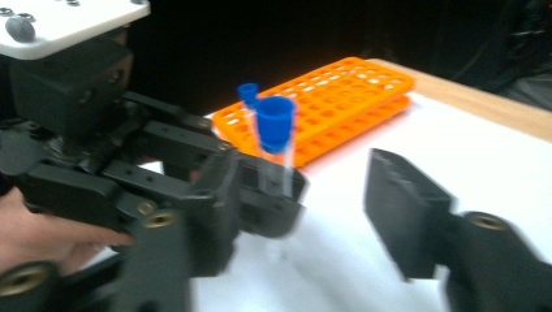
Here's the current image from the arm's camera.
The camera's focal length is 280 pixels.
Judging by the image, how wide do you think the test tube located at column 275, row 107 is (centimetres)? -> 1.3 cm
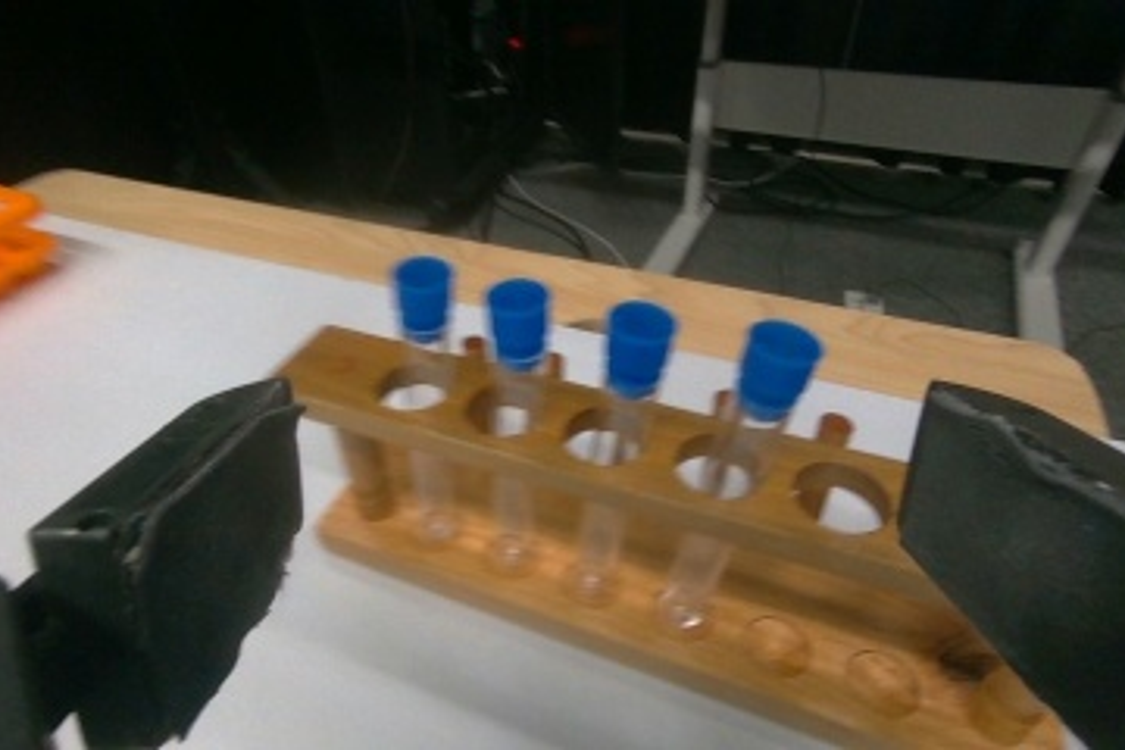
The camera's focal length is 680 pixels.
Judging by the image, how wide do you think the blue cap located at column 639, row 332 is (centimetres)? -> 1.4 cm
